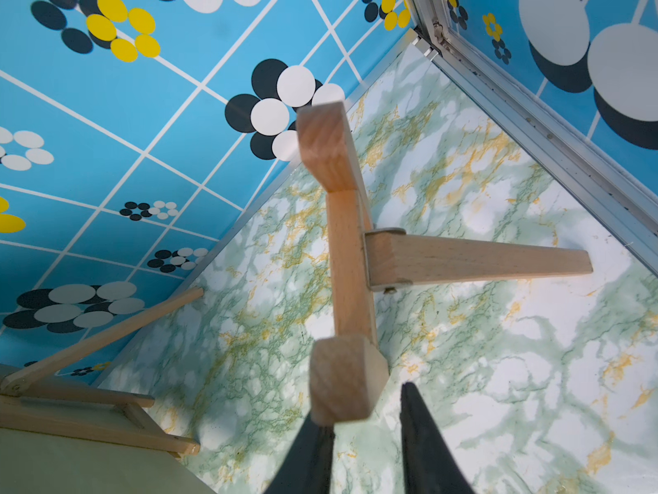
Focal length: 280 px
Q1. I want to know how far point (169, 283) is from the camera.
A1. about 584 millimeters

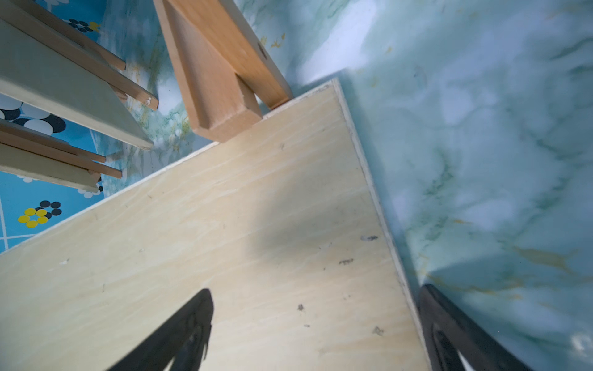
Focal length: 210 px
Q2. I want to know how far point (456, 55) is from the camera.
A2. about 84 millimeters

